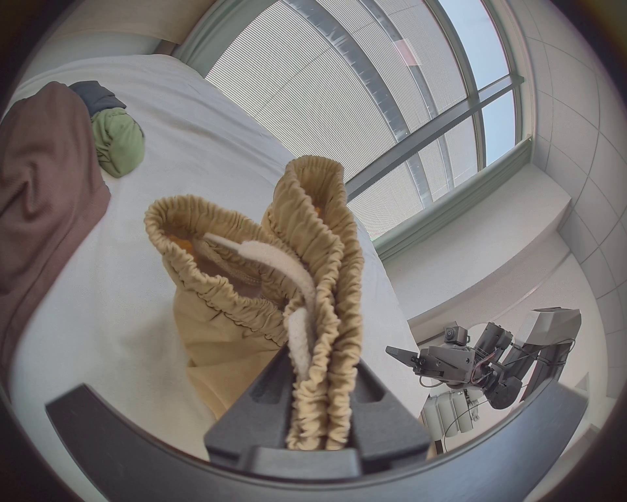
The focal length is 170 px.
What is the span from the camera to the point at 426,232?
5.677 feet

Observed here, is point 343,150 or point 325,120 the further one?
point 343,150

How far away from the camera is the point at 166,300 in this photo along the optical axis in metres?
0.145

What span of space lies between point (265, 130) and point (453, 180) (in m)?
1.885

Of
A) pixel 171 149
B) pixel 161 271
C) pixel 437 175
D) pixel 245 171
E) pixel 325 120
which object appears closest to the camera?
pixel 161 271

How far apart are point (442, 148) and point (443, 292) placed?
146.7 cm

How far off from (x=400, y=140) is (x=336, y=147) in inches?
22.59

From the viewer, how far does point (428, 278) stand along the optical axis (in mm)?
1695

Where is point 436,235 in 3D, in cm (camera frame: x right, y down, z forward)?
(150.0, -19.3, 176.6)

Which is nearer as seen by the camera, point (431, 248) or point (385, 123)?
point (385, 123)

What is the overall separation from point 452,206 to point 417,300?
1125 millimetres

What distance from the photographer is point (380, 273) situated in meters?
1.050

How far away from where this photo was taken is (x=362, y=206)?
60.40 inches

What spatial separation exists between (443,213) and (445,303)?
100.7 cm

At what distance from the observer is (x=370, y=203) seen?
1.521m

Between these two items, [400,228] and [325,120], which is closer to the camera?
[325,120]

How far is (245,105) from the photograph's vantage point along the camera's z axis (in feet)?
2.662

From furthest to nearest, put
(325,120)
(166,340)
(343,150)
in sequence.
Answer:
(343,150)
(325,120)
(166,340)

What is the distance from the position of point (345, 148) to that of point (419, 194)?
91.7 cm

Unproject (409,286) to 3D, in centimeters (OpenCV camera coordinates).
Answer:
(114.3, 41.3, 181.3)

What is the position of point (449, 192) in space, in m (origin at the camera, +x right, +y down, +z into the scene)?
(1.457, -0.623, 1.436)

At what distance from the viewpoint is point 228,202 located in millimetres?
301

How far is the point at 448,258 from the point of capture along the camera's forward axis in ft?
5.269
